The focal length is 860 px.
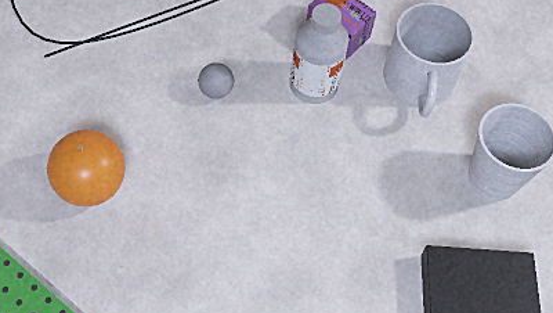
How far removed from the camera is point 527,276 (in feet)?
2.789

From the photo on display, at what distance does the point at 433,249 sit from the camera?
856mm

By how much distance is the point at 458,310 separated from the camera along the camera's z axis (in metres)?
0.828

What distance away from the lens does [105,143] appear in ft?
2.774

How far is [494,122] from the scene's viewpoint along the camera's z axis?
890 mm

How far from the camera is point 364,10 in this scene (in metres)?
0.968

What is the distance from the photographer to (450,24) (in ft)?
3.132

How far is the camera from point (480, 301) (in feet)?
2.738
